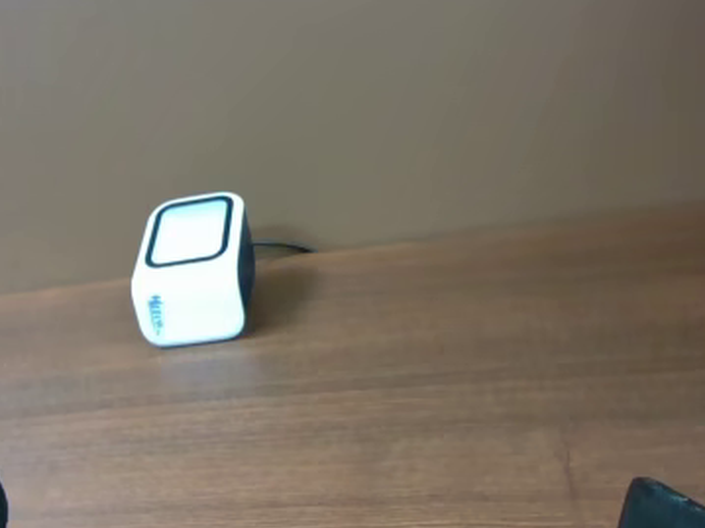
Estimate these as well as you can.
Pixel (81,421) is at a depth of 43.9 cm.
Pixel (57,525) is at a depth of 35.1 cm.
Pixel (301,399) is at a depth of 42.3 cm.
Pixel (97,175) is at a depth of 61.2 cm.
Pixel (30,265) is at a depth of 66.3 cm.
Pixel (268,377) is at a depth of 45.1 cm.
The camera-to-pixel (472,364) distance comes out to 42.7 cm.
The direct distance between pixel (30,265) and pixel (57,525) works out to 38.8 cm.
